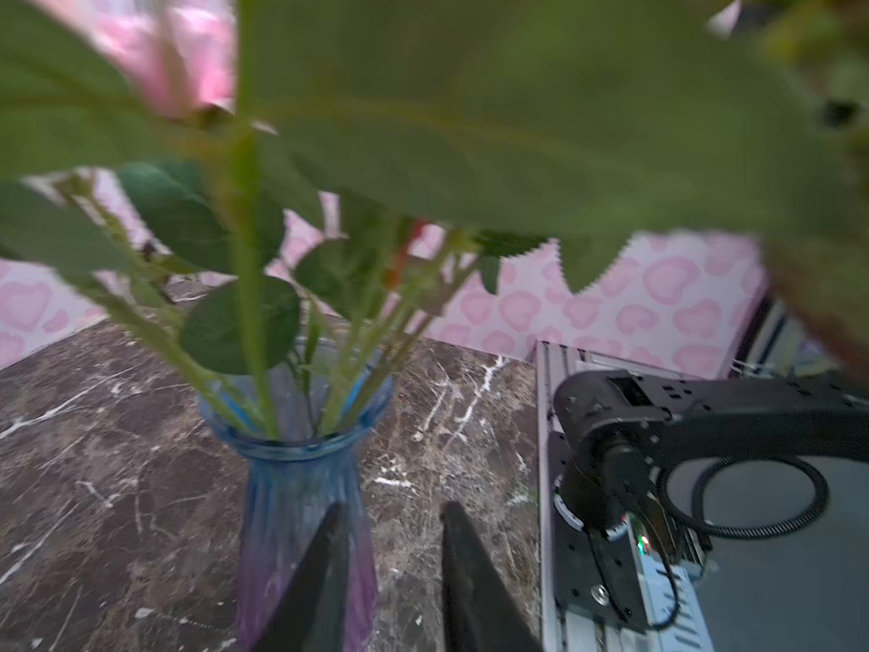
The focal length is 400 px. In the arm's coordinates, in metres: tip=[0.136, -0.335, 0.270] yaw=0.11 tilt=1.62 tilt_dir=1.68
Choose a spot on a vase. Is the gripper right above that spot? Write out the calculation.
Vase: at (303, 473)
Spot straight below the gripper: below the picture
Error right in the picture ~ -0.040 m
Error up in the picture ~ 0.082 m
Picture right, in the arm's axes = (cos(yaw), sin(yaw)) = (cos(0.11), sin(0.11)) = (0.994, 0.110)
Picture up, in the arm's axes = (-sin(yaw), cos(yaw)) = (-0.110, 0.994)
Move = error right * picture right + error up * picture up = -0.040 * (0.994, 0.110) + 0.082 * (-0.110, 0.994) = (-0.049, 0.077) m
Goal = tip + move = (0.136, -0.335) + (-0.049, 0.077) = (0.087, -0.258) m
Distance to move = sqrt((-0.049)**2 + 0.077**2) = 0.091 m
Lined up (within 0.02 m)? 0.091 >= 0.02, so no
